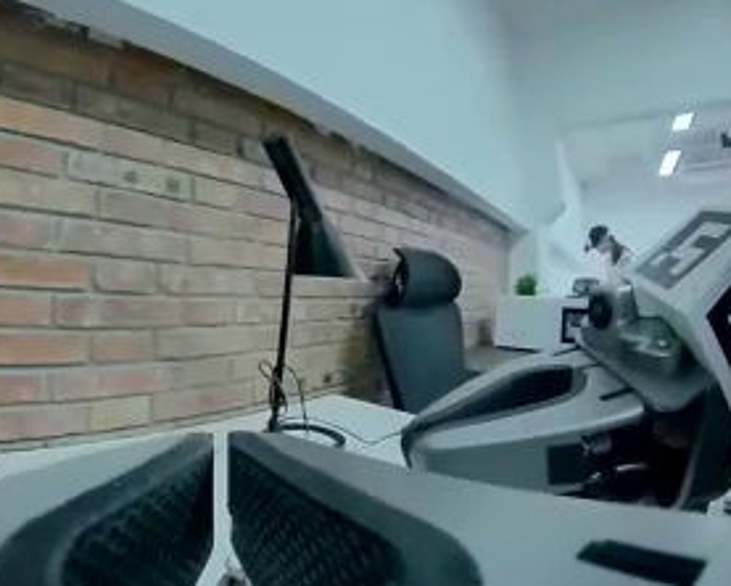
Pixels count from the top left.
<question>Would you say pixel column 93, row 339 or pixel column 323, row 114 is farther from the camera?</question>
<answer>Pixel column 323, row 114.</answer>
